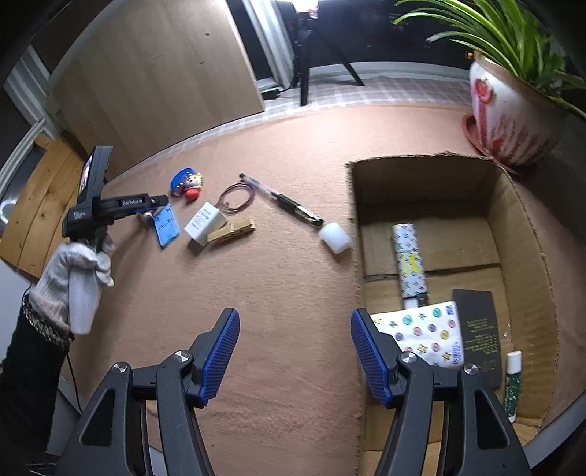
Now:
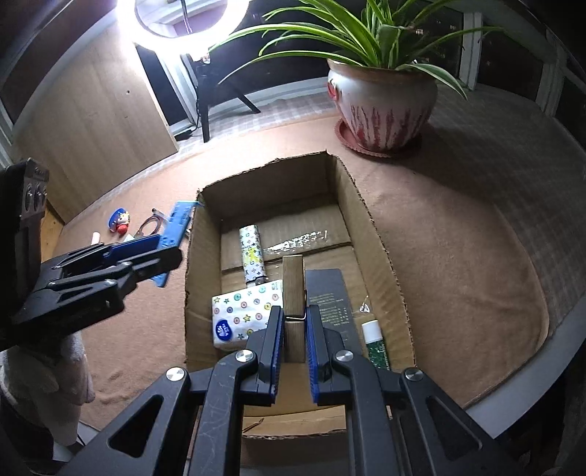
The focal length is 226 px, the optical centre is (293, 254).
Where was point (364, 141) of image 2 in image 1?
[497, 151]
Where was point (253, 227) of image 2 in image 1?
[411, 227]
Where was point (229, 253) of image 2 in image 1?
[376, 254]
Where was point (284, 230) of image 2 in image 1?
[434, 236]
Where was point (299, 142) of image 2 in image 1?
[425, 131]
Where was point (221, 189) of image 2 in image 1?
[374, 169]
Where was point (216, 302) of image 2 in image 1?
[378, 325]
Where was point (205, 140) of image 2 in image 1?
[302, 103]
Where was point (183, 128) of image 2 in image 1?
[268, 86]
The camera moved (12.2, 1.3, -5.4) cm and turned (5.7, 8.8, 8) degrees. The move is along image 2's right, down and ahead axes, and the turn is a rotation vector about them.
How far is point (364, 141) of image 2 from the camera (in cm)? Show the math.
Same point in image 1: (497, 151)
Lens distortion: too large to triangulate
Depth ≈ 30.1 cm
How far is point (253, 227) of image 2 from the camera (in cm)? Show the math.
Same point in image 1: (411, 227)
Lens distortion: too large to triangulate
Depth ≈ 25.7 cm
